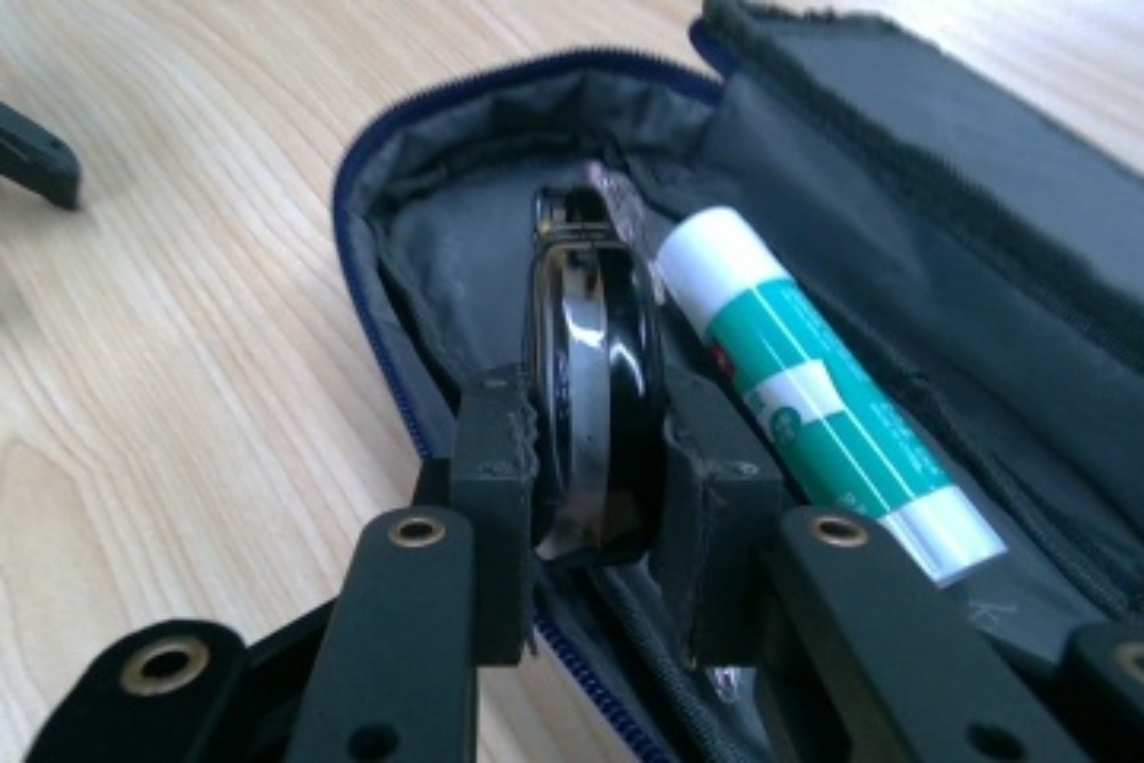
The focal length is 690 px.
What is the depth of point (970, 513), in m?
0.128
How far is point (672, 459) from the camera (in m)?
0.083
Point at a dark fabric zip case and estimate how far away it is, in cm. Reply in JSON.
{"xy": [996, 262], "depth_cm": 14.4}
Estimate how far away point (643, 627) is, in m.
0.128
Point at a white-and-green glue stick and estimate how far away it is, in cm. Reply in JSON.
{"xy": [865, 468], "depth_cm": 13.5}
